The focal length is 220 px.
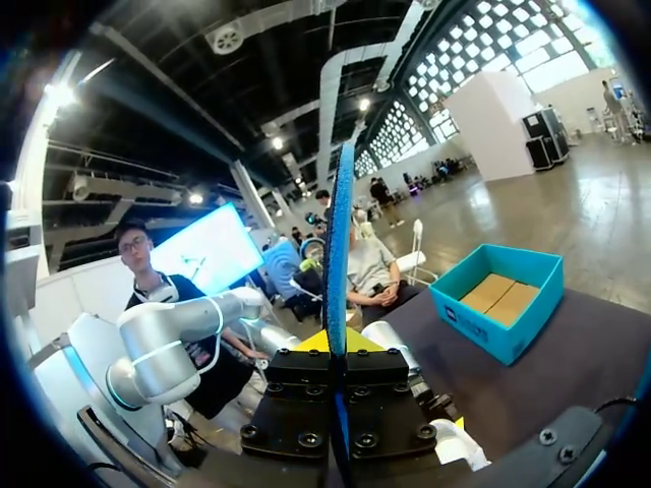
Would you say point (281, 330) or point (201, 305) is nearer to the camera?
point (201, 305)

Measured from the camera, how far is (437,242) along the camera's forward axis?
3.576 meters

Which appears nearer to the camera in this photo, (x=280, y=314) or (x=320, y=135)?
(x=280, y=314)

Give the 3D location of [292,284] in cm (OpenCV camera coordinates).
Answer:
(-64.1, 46.1, 282.1)

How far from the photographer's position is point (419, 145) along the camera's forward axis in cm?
693.2

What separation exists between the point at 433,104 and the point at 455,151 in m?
1.875

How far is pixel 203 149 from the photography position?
15.248 ft

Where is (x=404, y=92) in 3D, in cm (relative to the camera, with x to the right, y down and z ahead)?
(238.2, -585.5, 609.0)

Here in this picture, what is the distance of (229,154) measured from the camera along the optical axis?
18.461ft

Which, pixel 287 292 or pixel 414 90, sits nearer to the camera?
pixel 287 292

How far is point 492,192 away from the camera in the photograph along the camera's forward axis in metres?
4.047

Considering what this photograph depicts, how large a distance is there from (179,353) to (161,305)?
9.8 centimetres

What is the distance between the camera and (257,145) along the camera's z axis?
20.294 feet

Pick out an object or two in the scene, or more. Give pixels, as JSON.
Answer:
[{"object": "insole", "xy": [338, 234]}]

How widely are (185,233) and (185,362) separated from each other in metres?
1.654

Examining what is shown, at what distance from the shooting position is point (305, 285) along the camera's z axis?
2.705 m

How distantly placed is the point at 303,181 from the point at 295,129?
6.651 ft

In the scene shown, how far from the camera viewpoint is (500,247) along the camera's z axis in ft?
1.954
